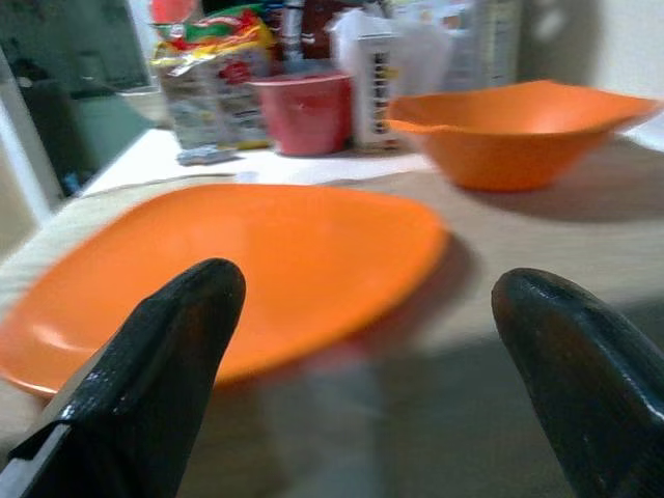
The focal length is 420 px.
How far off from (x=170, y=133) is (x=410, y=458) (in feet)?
2.13

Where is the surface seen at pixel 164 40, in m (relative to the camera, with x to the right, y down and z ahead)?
(-0.220, -0.263, 0.532)

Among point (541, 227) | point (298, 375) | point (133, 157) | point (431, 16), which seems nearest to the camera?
point (298, 375)

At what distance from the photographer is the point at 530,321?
8.3 cm

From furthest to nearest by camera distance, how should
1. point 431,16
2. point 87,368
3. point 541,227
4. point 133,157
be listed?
point 133,157 > point 431,16 > point 541,227 > point 87,368

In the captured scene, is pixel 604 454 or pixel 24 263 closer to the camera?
pixel 604 454

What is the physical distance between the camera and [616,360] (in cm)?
6.2

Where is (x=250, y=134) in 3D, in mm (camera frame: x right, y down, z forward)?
(-110, -145, 538)

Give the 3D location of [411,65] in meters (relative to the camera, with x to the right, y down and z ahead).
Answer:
(0.078, -0.191, 0.441)

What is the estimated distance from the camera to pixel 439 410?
195mm

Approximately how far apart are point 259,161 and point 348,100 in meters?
0.12

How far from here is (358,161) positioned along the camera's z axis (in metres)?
0.45

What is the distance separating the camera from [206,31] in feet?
1.83

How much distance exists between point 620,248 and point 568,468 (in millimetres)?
206

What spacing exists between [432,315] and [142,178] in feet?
1.28

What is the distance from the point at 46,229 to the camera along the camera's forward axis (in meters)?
0.35

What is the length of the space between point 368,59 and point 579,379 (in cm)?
40.6

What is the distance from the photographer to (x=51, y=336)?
0.624 feet

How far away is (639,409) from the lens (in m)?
0.06

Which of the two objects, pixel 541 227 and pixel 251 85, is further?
pixel 251 85

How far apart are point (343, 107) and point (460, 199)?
20.0 cm

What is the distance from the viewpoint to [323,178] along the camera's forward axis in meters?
0.40
